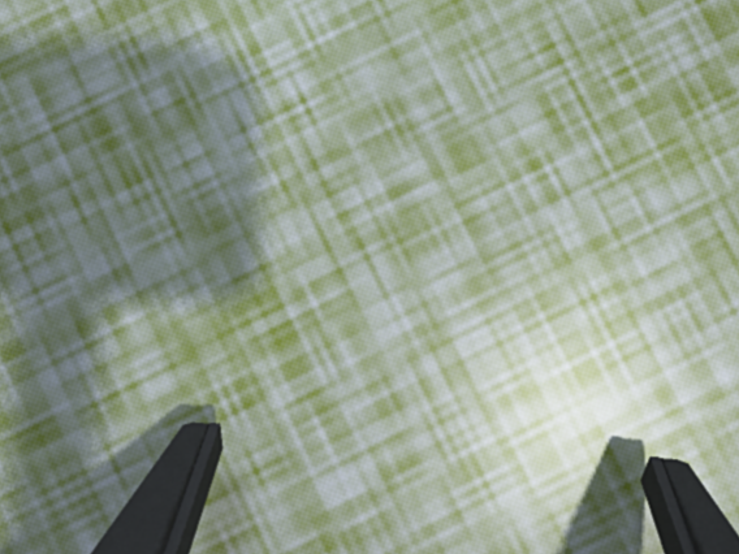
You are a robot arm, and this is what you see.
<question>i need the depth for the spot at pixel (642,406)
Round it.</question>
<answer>0.14 m.</answer>
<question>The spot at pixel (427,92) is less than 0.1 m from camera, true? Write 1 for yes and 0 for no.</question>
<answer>0</answer>
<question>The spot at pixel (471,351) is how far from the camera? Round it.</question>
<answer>0.14 m.</answer>
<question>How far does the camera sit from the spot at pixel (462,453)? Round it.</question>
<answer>0.14 m.</answer>
